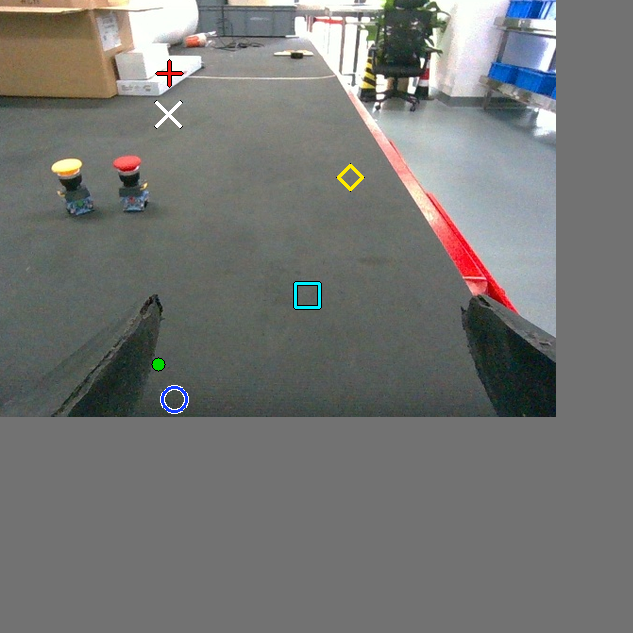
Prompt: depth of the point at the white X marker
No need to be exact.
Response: About 1038 millimetres

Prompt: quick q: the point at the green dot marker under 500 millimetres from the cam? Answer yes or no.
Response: Yes

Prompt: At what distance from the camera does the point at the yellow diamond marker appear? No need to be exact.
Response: About 701 millimetres

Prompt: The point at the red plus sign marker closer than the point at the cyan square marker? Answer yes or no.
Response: No

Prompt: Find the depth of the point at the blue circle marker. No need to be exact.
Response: About 314 millimetres

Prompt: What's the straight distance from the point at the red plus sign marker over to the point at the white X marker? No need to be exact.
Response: About 356 millimetres

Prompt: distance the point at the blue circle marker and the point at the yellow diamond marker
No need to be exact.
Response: About 496 millimetres

